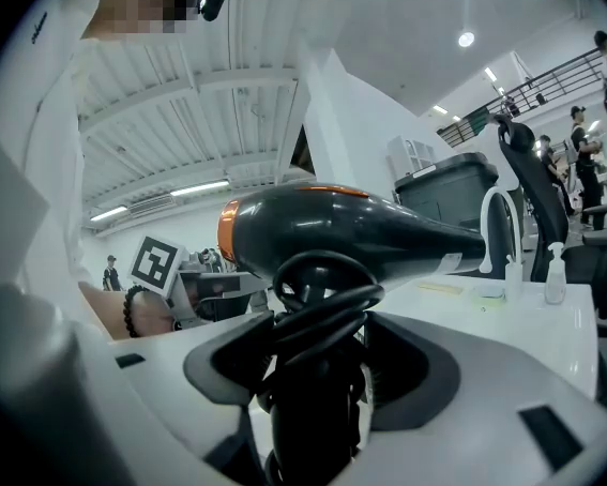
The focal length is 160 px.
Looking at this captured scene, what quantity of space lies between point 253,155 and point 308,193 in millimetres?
3411

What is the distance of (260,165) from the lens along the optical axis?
3297 mm

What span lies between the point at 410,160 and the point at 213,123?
2784 millimetres

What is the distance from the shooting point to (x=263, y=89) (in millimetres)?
1467

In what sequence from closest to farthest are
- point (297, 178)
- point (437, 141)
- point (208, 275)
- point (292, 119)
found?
point (208, 275), point (292, 119), point (437, 141), point (297, 178)

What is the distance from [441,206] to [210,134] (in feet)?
9.449

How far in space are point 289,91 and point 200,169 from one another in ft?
7.402

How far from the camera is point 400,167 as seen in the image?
1.857 meters

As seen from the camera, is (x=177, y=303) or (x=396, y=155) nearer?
(x=177, y=303)

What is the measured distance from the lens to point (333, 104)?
2.563 ft

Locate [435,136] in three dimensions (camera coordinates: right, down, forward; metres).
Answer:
(2.725, -2.238, 2.354)

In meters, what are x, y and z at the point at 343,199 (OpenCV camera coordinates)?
(0.024, -0.027, 0.095)

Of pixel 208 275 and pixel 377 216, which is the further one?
pixel 208 275

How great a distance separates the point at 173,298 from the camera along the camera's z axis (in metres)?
0.160

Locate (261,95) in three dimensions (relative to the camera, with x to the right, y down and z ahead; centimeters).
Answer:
(-56.4, -181.6, 156.5)

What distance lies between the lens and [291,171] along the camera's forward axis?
11.772 ft

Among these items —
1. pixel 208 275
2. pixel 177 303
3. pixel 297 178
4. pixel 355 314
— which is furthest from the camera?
pixel 297 178

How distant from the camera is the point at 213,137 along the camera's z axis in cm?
209.8

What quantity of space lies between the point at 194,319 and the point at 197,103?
244.9cm

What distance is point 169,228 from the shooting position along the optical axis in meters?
3.789

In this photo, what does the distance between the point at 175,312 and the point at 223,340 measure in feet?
0.506

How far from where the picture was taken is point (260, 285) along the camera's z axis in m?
0.221
